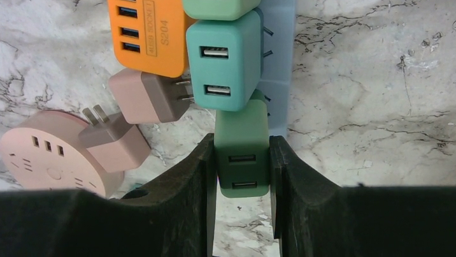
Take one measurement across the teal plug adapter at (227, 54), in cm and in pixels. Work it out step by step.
Actual size ≈ 4.0 cm
Opposite edges: (223, 21), (235, 111)
Size in pixels = √((235 - 223)² + (111 - 21)²) = 91 px
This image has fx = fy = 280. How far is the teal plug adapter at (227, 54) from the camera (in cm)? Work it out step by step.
Depth = focal length · actual size / size in pixels = 280 · 4.0 / 91 = 12.3 cm
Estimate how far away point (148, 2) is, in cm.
15.6
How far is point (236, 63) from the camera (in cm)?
11.6
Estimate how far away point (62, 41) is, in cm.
21.8
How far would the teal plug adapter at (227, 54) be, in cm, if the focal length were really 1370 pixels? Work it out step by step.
Depth = focal length · actual size / size in pixels = 1370 · 4.0 / 91 = 60.2 cm
